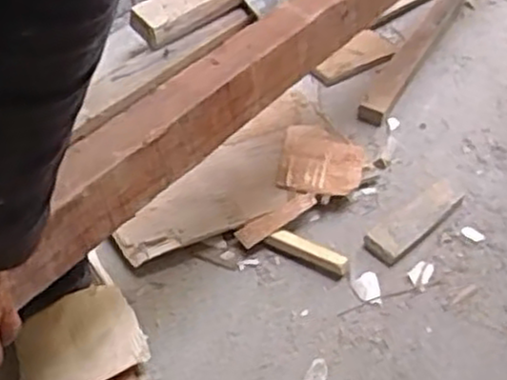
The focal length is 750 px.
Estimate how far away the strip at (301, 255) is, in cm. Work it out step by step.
Edge pixels: (270, 235), (348, 272)
Actual span ≈ 10.1 cm
Span in the image = √((348 − 270)² + (272 − 235)²) = 86 px
Depth = focal length × actual span / span in the image = 750 × 10.1 / 86 = 88.1 cm
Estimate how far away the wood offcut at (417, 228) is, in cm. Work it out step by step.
Edge pixels: (371, 254), (453, 188)
Actual span ≈ 13.1 cm
Span in the image = √((453 − 371)² + (254 − 188)²) = 105 px
Depth = focal length × actual span / span in the image = 750 × 13.1 / 105 = 93.6 cm
